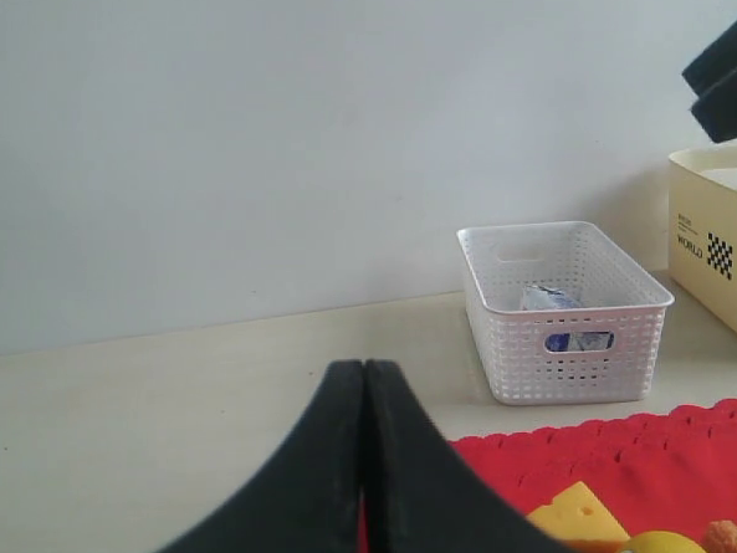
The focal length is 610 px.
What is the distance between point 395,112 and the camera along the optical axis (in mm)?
639

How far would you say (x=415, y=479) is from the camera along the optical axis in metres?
0.08

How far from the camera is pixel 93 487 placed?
1.509ft

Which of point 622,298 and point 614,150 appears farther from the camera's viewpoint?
point 614,150

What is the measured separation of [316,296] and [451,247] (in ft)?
0.55

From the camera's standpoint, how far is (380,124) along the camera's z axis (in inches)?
25.28

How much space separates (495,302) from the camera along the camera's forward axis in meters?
0.68

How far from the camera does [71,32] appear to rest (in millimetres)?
564

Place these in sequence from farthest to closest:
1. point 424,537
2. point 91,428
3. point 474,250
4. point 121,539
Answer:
point 474,250, point 91,428, point 121,539, point 424,537

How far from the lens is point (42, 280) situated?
2.153 ft

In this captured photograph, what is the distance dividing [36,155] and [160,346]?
0.23 m

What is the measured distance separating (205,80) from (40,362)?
0.34m

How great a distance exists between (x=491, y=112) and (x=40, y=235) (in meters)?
0.49

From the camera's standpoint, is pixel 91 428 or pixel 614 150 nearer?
pixel 91 428

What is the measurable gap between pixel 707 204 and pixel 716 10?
212 mm

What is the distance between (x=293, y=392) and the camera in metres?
0.56

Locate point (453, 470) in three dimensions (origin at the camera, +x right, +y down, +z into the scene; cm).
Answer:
(1.1, 2.5, 8.1)

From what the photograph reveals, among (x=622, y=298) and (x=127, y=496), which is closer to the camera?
(x=127, y=496)

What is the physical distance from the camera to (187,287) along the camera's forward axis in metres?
0.68

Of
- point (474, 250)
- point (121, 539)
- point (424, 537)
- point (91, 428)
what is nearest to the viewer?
point (424, 537)

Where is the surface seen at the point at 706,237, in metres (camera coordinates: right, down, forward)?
(0.336, -0.039, 0.617)

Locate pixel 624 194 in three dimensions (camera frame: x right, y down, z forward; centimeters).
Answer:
(30.0, -9.6, 71.9)
